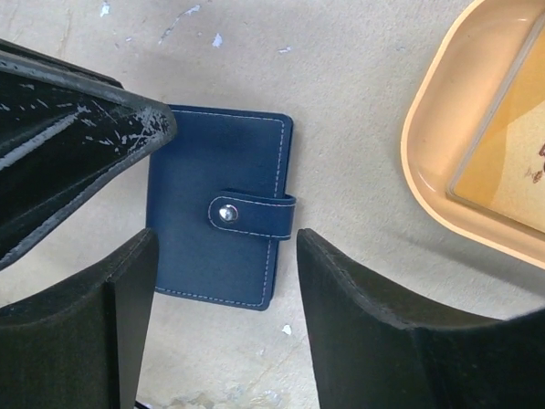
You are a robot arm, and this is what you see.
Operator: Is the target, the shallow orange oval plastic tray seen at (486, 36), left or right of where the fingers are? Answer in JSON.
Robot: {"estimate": "right"}
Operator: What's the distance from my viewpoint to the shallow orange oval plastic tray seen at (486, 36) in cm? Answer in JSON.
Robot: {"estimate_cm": 17.7}
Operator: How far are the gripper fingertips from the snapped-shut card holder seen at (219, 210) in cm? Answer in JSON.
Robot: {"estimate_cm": 5.4}
